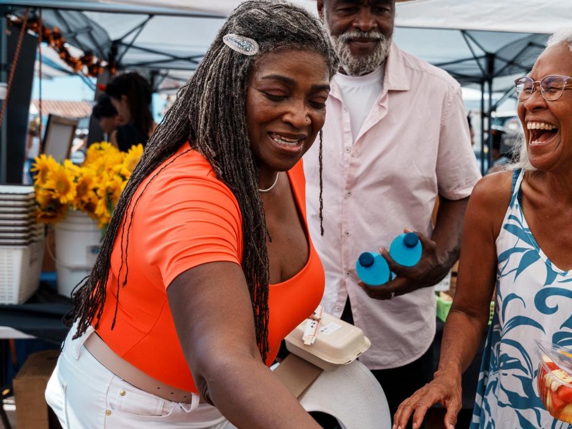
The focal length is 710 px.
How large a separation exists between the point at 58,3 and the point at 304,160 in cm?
260

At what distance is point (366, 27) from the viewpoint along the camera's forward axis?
2189 mm

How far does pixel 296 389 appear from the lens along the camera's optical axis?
1.56 meters

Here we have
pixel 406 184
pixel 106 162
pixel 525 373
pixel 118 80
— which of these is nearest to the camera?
pixel 525 373

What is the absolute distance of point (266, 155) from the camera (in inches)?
51.8

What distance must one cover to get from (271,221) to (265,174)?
0.10 meters

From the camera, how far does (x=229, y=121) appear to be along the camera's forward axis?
1277 mm

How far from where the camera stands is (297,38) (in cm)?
127

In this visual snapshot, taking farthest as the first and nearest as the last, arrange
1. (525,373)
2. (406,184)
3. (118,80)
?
(118,80) > (406,184) > (525,373)

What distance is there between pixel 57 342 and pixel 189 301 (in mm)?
2166

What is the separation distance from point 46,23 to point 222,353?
184 inches

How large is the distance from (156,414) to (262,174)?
493 mm

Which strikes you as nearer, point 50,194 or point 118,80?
point 50,194

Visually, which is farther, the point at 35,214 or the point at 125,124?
the point at 125,124

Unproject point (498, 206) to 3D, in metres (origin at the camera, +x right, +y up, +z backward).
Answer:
(0.55, 0.02, -1.80)

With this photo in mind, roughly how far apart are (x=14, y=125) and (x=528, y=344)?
10.9 ft

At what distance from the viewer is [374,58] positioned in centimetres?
223

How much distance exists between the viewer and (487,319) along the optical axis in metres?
1.86

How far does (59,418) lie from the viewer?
151cm

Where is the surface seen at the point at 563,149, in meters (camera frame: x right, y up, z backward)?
(0.64, 0.15, -1.61)

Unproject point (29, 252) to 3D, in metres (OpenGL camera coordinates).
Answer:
(-1.10, -0.16, -3.14)

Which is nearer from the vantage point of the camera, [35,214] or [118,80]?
[35,214]

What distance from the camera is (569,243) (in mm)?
1684
